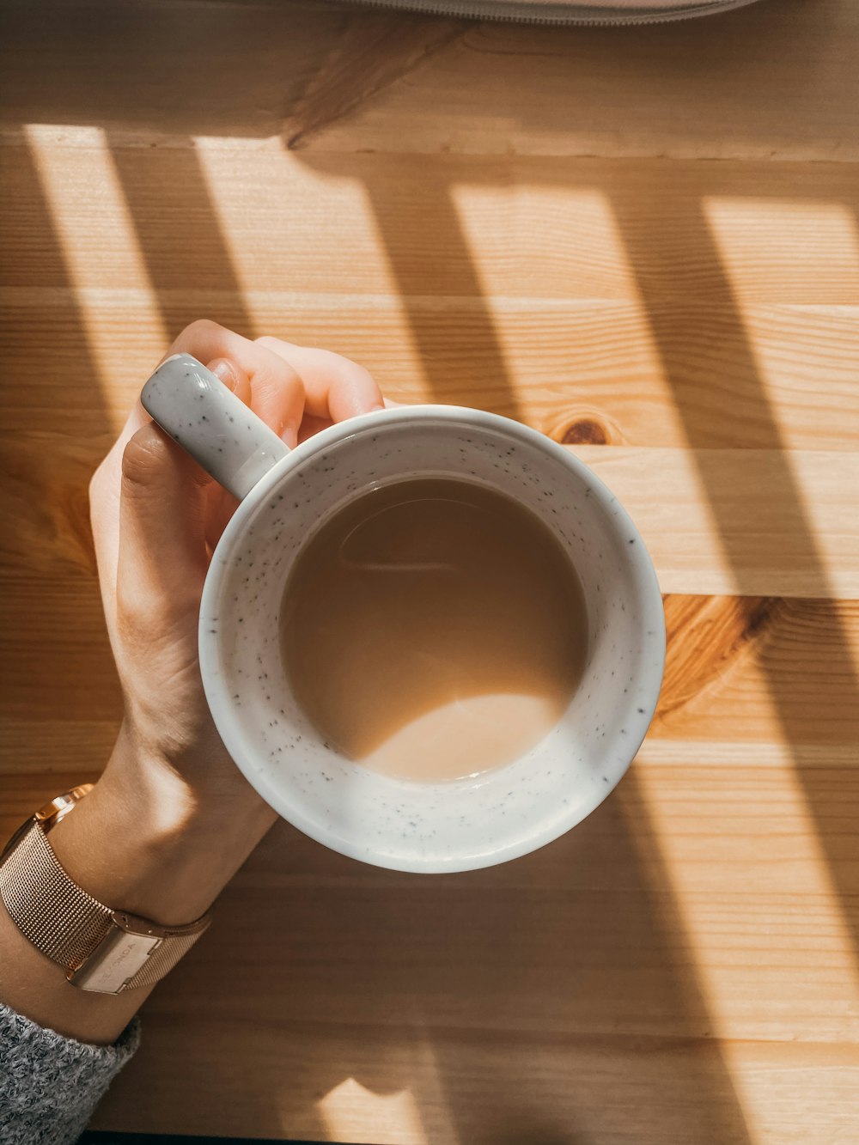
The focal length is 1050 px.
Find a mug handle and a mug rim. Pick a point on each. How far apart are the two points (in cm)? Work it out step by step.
Mug handle: pixel (211, 423), depth ≈ 20.9 cm
Mug rim: pixel (222, 691), depth ≈ 21.4 cm
Gap in the image plane ≈ 5.4 cm
Depth gap = 21.4 - 20.9 = 0.5 cm
Total distance = √(gap in the image plane² + depth gap²) = √(5.4² + 0.5²) = 5.4 cm
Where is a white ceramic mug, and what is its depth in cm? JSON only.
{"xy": [265, 574], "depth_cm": 24.1}
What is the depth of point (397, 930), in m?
0.31
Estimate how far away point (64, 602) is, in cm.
32.0
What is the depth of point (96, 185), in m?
0.32
